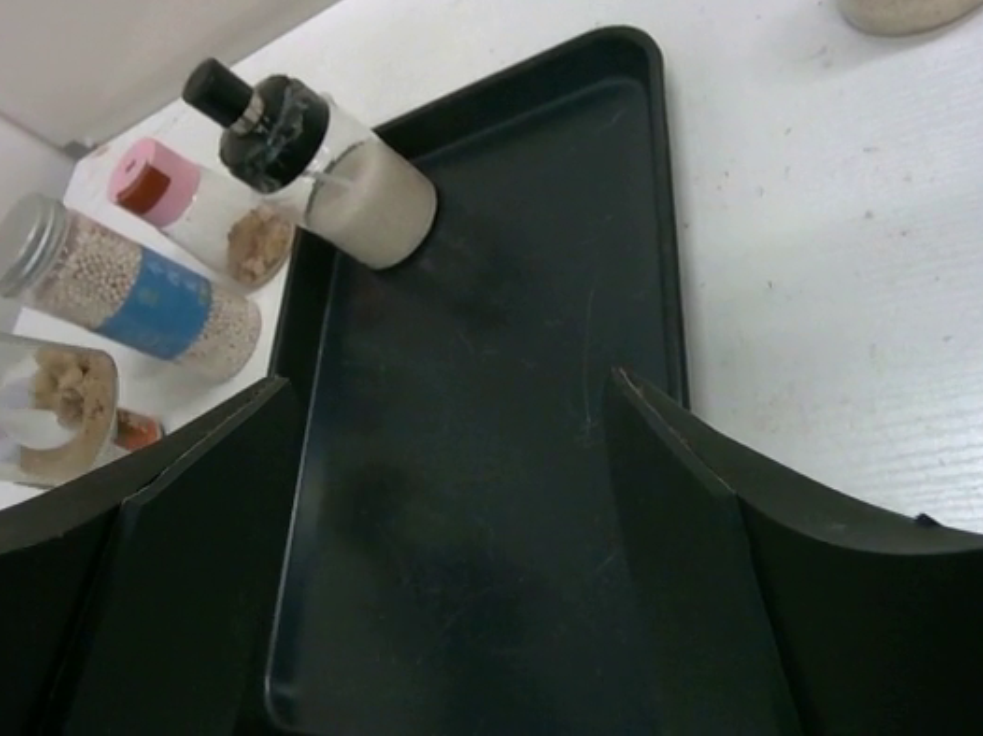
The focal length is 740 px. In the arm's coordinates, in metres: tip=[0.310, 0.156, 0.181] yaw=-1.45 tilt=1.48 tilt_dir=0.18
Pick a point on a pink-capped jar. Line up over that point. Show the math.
Pink-capped jar: pixel (200, 208)
Spot straight below the gripper: (729, 550)
Error right in the image: about -0.255 m
Error up in the image: about 0.230 m
Image right, in the arm's axes = (cos(yaw), sin(yaw)) = (cos(-1.45), sin(-1.45)) = (0.121, -0.993)
Image up, in the arm's axes = (-sin(yaw), cos(yaw)) = (0.993, 0.121)
Move = error right * image right + error up * image up = -0.255 * (0.121, -0.993) + 0.230 * (0.993, 0.121) = (0.198, 0.281) m
New position = tip + move = (0.310, 0.156) + (0.198, 0.281) = (0.508, 0.437) m
Length of the move = sqrt(0.198^2 + 0.281^2) = 0.344 m
Lined up before moving (within 0.02 m)? 0.344 >= 0.02, so no
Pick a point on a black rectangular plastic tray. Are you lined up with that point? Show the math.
Black rectangular plastic tray: pixel (458, 600)
Spot straight below the gripper: (729, 550)
Error right in the image: about -0.118 m
Error up in the image: about -0.002 m
Image right, in the arm's axes = (cos(yaw), sin(yaw)) = (cos(-1.45), sin(-1.45)) = (0.121, -0.993)
Image up, in the arm's axes = (-sin(yaw), cos(yaw)) = (0.993, 0.121)
Move = error right * image right + error up * image up = -0.118 * (0.121, -0.993) + (-0.002) * (0.993, 0.121) = (-0.016, 0.117) m
New position = tip + move = (0.310, 0.156) + (-0.016, 0.117) = (0.294, 0.273) m
Length of the move = sqrt((-0.016)^2 + 0.117^2) = 0.118 m
Lined up (within 0.02 m)? 0.118 >= 0.02, so no
